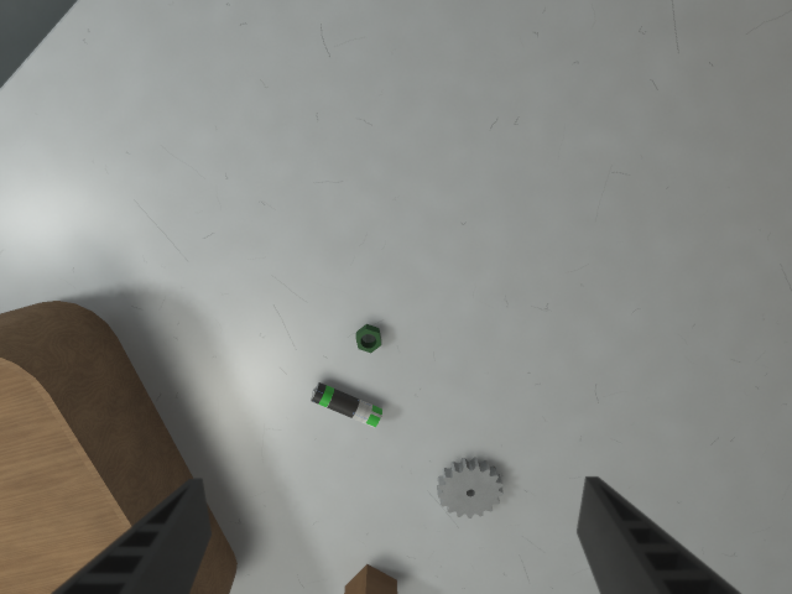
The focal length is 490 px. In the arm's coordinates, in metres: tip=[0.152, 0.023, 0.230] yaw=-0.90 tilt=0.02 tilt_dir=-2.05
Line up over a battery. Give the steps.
Battery: at (347, 405)
Where the gripper would land: (390, 231)
Error right in the picture ≈ -0.030 m
Error up in the picture ≈ -0.120 m
Picture right, in the arm's axes = (cos(yaw), sin(yaw)) = (cos(-0.90), sin(-0.90)) = (0.622, -0.783)
Picture up, in the arm's axes = (-sin(yaw), cos(yaw)) = (0.783, 0.622)
Move = error right × picture right + error up × picture up = -0.030 × (0.622, -0.783) + (-0.120) × (0.783, 0.622) = (-0.113, -0.051) m
Target = tip + move = (0.152, 0.023) + (-0.113, -0.051) = (0.039, -0.028) m
Length of the move = √((-0.113)² + (-0.051)²) = 0.124 m
Lined up already (within 0.02 m)? 0.124 ≥ 0.02, so no
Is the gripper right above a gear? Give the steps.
Gear: at (469, 488)
Where the gripper would land: (390, 231)
Error right in the picture ≈ 0.060 m
Error up in the picture ≈ -0.197 m
Picture right, in the arm's axes = (cos(yaw), sin(yaw)) = (cos(-0.90), sin(-0.90)) = (0.622, -0.783)
Picture up, in the arm's axes = (-sin(yaw), cos(yaw)) = (0.783, 0.622)
Move = error right × picture right + error up × picture up = 0.060 × (0.622, -0.783) + (-0.197) × (0.783, 0.622) = (-0.117, -0.170) m
Target = tip + move = (0.152, 0.023) + (-0.117, -0.170) = (0.035, -0.147) m
Length of the move = √((-0.117)² + (-0.170)²) = 0.206 m
Lined up (within 0.02 m)? 0.206 ≥ 0.02, so no
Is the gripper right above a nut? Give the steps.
Nut: at (365, 344)
Where the gripper would land: (390, 231)
Error right in the picture ≈ -0.017 m
Error up in the picture ≈ -0.078 m
Picture right, in the arm's axes = (cos(yaw), sin(yaw)) = (cos(-0.90), sin(-0.90)) = (0.622, -0.783)
Picture up, in the arm's axes = (-sin(yaw), cos(yaw)) = (0.783, 0.622)
Move = error right × picture right + error up × picture up = -0.017 × (0.622, -0.783) + (-0.078) × (0.783, 0.622) = (-0.072, -0.035) m
Target = tip + move = (0.152, 0.023) + (-0.072, -0.035) = (0.080, -0.012) m
Length of the move = √((-0.072)² + (-0.035)²) = 0.080 m
Lined up (within 0.02 m)? 0.080 ≥ 0.02, so no
